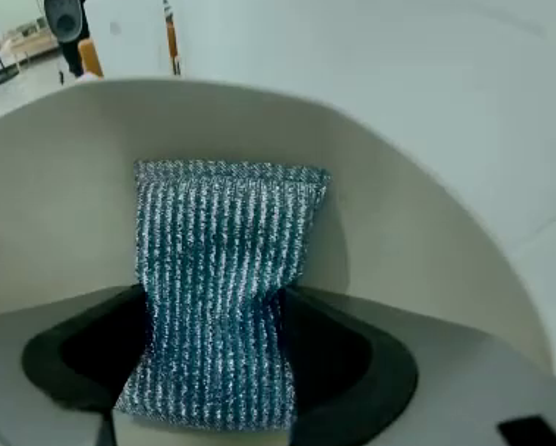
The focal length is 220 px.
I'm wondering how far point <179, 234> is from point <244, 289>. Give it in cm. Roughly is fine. 4 cm
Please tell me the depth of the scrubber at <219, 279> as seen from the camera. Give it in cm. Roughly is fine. 10 cm
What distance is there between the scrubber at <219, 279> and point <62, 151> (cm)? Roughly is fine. 10 cm
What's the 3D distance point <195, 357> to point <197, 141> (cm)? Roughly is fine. 11 cm
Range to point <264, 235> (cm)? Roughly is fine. 10 cm
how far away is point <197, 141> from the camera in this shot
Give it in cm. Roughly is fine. 10 cm
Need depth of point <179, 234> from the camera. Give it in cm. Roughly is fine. 9 cm
